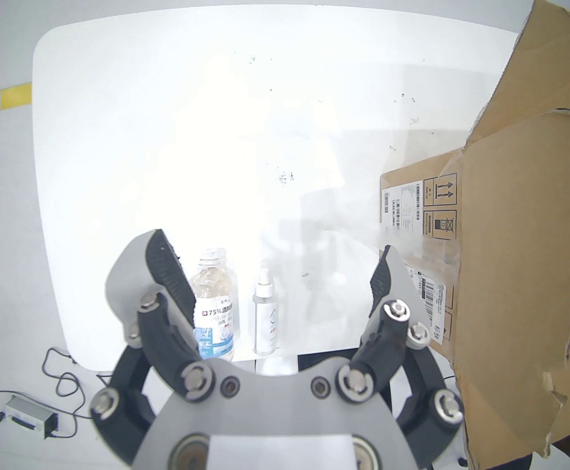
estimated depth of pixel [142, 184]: 33 cm
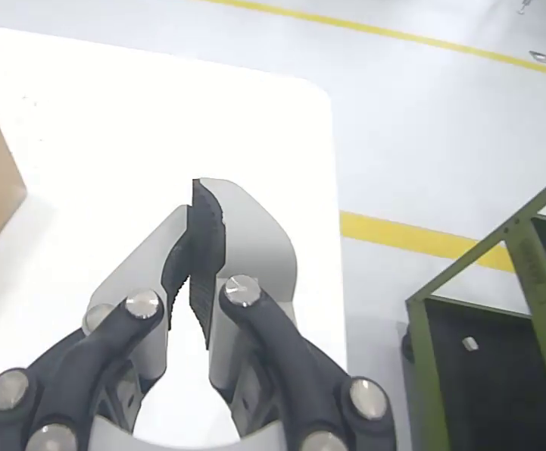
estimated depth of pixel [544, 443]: 85 cm
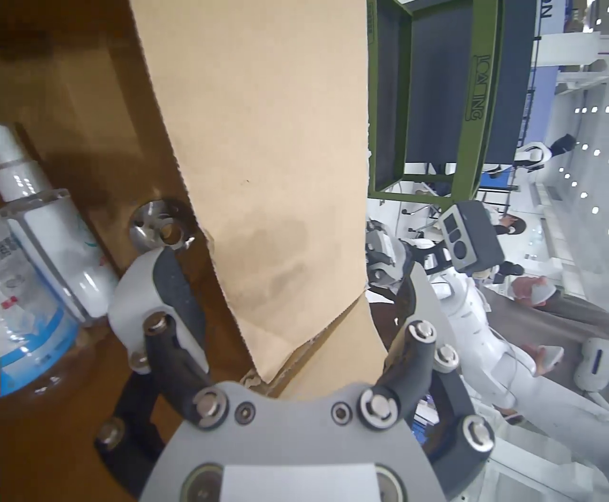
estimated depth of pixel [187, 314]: 9 cm
